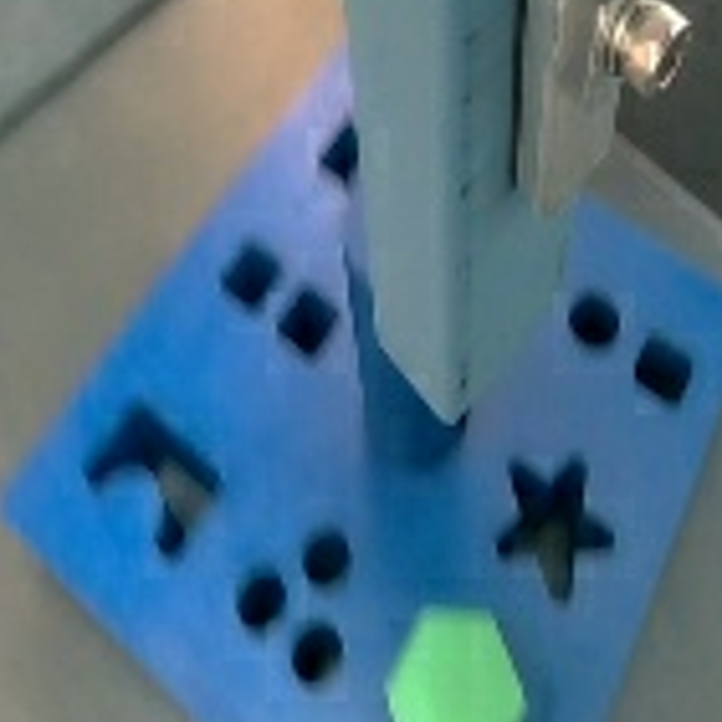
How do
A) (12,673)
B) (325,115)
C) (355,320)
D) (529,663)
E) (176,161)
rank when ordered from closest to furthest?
(355,320), (529,663), (12,673), (325,115), (176,161)

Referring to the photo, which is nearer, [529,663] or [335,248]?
[529,663]

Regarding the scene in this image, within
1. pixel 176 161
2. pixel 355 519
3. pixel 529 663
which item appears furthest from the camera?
pixel 176 161

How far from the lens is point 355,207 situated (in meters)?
0.250

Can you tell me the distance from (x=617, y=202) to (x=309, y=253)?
174 mm

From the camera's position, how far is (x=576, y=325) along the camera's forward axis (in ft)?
1.169

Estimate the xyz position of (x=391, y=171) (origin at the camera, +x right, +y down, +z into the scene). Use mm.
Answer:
(6, -25, 141)

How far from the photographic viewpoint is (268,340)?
0.352 metres

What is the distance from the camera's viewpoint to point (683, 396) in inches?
13.39

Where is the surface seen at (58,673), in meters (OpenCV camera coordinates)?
(-0.125, 0.097, 0.362)

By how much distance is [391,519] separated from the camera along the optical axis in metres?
0.319

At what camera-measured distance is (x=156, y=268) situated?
432mm

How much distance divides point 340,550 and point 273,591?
0.028 m

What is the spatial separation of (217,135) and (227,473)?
0.607 feet

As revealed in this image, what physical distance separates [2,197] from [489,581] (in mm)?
316

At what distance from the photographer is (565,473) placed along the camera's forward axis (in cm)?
32.9

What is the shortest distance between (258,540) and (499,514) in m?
0.093

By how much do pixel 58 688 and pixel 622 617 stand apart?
0.232 meters

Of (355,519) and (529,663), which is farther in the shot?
(355,519)

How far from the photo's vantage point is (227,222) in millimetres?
376

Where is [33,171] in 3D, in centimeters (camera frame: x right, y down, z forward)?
(-18.1, -8.0, 46.2)

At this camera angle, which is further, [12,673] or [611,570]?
[12,673]

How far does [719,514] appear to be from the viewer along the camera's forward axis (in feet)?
1.168
